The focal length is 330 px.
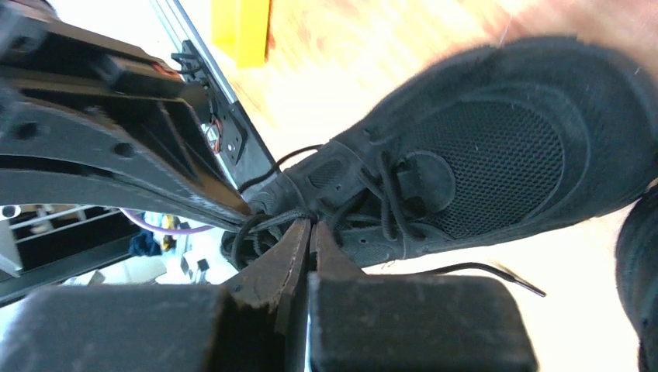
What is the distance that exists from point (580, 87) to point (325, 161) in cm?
12.7

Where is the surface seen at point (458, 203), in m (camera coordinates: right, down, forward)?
(0.056, 0.008, 0.141)

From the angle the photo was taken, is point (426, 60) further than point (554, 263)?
Yes

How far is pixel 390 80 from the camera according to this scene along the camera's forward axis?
237 mm

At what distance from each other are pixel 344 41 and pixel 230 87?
0.784ft

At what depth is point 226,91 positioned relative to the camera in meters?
0.451

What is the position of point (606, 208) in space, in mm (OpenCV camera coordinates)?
(102, 9, 120)

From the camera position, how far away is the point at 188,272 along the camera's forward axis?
97.2cm

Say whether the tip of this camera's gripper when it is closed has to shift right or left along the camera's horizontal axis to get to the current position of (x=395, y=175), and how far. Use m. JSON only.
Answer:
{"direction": "right", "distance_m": 0.039}

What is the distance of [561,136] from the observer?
11.3 centimetres

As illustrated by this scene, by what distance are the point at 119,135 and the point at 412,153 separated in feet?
0.400

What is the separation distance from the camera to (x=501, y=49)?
0.142 meters

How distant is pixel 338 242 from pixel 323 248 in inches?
3.02

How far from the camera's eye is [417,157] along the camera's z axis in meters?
0.150

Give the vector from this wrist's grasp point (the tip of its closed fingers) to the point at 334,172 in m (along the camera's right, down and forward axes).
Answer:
(0.011, -0.025, 0.042)

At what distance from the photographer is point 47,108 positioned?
0.107 metres

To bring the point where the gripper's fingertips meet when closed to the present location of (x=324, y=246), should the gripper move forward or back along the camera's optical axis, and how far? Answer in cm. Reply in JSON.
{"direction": "back", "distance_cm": 4.4}

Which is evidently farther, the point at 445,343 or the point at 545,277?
the point at 545,277

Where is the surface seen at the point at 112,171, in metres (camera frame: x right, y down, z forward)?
(-0.089, -0.005, 0.138)

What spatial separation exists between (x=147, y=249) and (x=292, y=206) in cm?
127.4

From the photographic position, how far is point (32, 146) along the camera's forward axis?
0.367ft

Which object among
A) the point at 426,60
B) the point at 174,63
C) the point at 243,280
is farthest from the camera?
the point at 174,63

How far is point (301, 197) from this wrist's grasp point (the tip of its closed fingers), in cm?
5.2

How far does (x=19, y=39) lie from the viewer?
0.105 metres

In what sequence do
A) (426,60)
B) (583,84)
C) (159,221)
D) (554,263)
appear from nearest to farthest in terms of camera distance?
(583,84) < (554,263) < (426,60) < (159,221)

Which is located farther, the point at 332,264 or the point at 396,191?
the point at 396,191

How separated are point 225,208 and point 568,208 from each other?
15.4 centimetres
